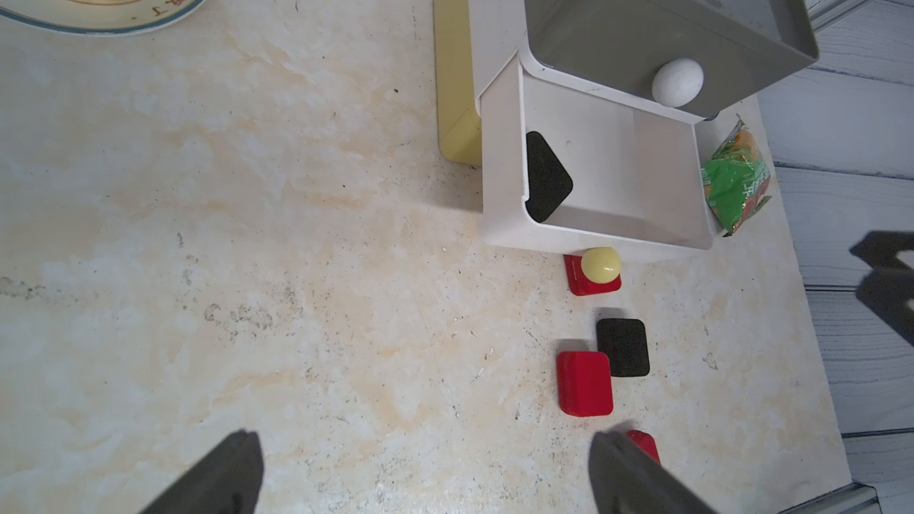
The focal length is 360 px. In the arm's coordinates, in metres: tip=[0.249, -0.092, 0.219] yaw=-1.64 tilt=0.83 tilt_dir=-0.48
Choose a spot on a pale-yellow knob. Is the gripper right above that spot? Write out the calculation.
Pale-yellow knob: pixel (600, 265)
Going straight down, the gripper lands at: (309, 379)
Offset right in the image ≈ 0.217 m
Offset up in the image ≈ 0.084 m
Image right, in the arm's axes = (cos(yaw), sin(yaw)) = (cos(-1.64), sin(-1.64)) = (-0.069, -0.998)
Image up, in the arm's axes = (-sin(yaw), cos(yaw)) = (0.998, -0.069)
Move = offset right × image right + offset up × image up = 0.217 × (-0.069, -0.998) + 0.084 × (0.998, -0.069) = (0.069, -0.222) m
New position = tip + move = (0.249, -0.092) + (0.069, -0.222) = (0.318, -0.314) m
Distance to move = √(0.069² + (-0.222)²) = 0.232 m
Lined up (within 0.02 m)? 0.232 ≥ 0.02, so no
